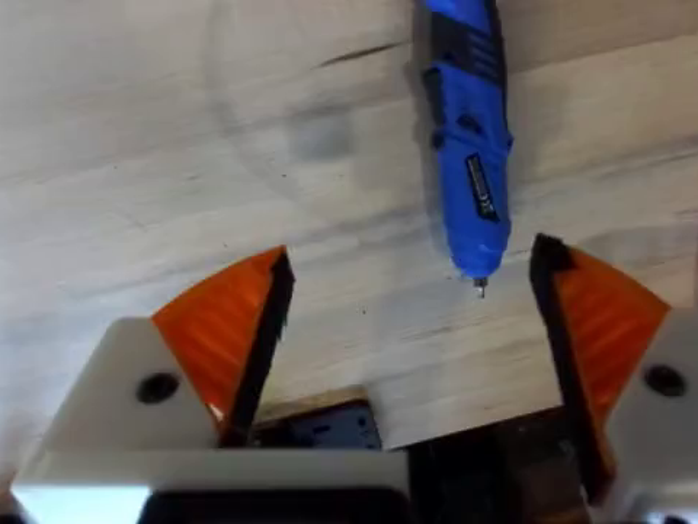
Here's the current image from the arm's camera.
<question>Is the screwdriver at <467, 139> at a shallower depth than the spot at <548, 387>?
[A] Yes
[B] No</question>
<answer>[A]</answer>
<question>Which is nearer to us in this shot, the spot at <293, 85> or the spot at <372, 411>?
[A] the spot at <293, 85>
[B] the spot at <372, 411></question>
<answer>[A]</answer>
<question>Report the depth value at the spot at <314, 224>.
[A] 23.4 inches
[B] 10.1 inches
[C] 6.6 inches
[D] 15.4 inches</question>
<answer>[D]</answer>
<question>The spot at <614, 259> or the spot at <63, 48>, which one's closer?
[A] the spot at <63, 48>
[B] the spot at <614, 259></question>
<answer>[A]</answer>
